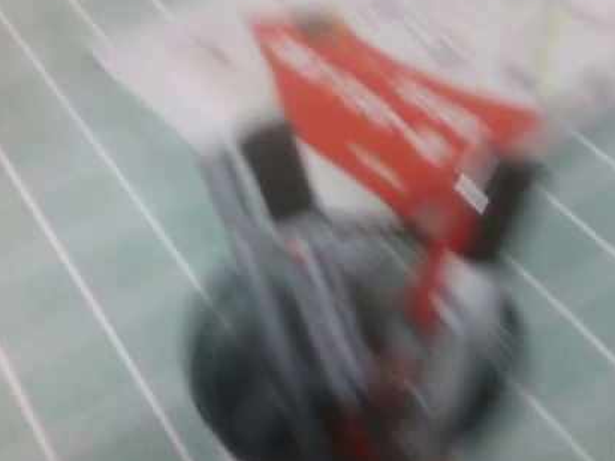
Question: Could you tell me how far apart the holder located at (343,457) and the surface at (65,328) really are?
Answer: 16.7 centimeters

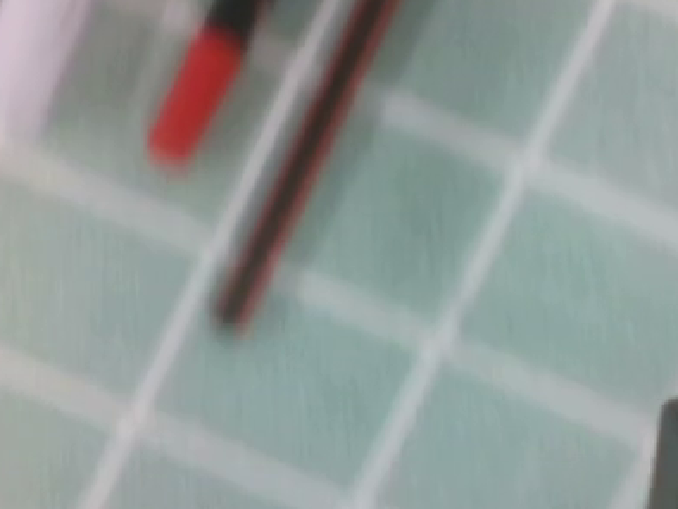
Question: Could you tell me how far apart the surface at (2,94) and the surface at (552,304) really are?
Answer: 11.4 centimeters

